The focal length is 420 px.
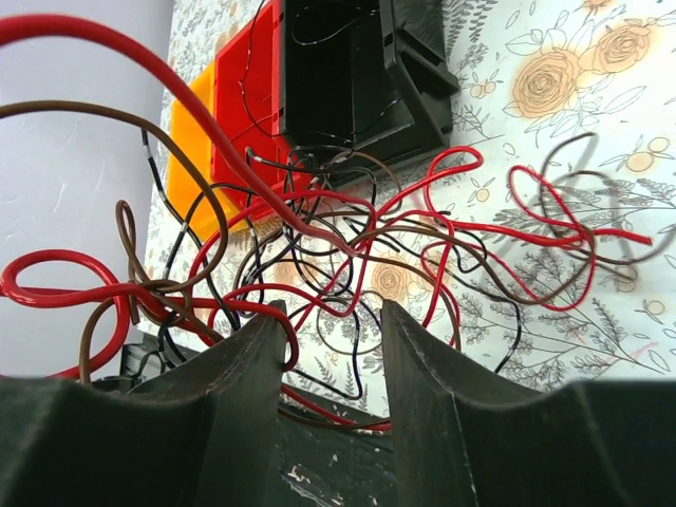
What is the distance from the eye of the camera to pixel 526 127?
0.263 meters

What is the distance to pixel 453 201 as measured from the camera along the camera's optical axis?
297mm

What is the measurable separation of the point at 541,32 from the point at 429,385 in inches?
10.86

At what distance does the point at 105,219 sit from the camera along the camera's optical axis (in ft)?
2.593

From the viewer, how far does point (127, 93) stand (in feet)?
2.699

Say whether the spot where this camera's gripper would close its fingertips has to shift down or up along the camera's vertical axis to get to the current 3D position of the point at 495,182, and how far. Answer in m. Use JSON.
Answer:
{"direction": "up", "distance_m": 0.070}

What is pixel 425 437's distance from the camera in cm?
7.4

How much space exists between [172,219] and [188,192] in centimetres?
20.7

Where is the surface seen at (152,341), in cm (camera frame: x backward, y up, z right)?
(-71.6, -14.5, -32.2)

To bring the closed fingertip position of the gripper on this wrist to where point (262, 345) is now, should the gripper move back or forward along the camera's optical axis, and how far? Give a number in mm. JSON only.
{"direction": "back", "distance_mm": 49}

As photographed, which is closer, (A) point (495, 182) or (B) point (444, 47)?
(A) point (495, 182)

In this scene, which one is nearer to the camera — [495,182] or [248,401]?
[248,401]

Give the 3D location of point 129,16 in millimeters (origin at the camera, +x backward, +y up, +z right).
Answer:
(-829, 488, -422)

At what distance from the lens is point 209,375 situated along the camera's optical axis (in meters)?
0.081

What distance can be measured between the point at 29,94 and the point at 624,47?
2.842 feet

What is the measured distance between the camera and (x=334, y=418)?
0.363 meters

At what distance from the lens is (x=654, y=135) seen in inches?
8.36

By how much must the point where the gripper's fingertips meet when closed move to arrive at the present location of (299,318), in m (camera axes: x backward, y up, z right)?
(-0.263, -0.041, -0.037)

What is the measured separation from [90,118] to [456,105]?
74.6 cm

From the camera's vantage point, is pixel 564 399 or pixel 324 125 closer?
pixel 564 399

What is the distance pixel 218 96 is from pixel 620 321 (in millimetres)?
401

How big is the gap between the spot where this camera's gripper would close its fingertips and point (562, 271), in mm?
159

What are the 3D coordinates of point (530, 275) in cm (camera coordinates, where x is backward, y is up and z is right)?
(-25.1, -1.0, 11.7)

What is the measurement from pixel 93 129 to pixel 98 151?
0.042 m

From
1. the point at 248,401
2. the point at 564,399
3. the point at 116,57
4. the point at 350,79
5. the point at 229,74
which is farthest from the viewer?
the point at 116,57

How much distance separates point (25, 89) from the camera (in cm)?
71.2

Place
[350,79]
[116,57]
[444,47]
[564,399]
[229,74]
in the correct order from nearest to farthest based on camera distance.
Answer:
[564,399]
[444,47]
[350,79]
[229,74]
[116,57]
